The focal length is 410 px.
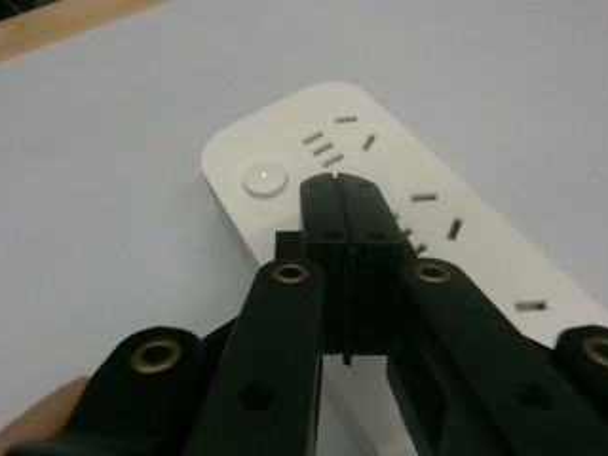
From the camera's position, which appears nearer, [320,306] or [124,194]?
[320,306]

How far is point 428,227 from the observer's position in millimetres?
124

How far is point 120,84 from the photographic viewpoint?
23.6 centimetres

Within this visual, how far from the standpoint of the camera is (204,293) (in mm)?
156

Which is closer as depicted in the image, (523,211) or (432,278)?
(432,278)

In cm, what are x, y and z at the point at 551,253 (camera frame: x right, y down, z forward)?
(9.0, 0.9, 14.8)

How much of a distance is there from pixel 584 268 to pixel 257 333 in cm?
13.4

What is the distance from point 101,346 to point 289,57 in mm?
172

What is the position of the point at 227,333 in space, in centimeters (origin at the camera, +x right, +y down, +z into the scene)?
(-1.4, 1.9, 7.3)

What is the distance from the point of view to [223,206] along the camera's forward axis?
14.1cm

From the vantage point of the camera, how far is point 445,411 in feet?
0.210

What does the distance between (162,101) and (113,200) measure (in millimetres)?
67

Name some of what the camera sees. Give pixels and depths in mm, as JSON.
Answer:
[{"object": "round switch button", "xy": [266, 177], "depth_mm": 142}]

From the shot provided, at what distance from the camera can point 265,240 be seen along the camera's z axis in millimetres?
129

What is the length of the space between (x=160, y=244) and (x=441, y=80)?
0.154m

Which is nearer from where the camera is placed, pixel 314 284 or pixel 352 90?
pixel 314 284

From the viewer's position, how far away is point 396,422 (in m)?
0.085

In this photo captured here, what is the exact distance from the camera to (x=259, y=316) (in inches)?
2.56
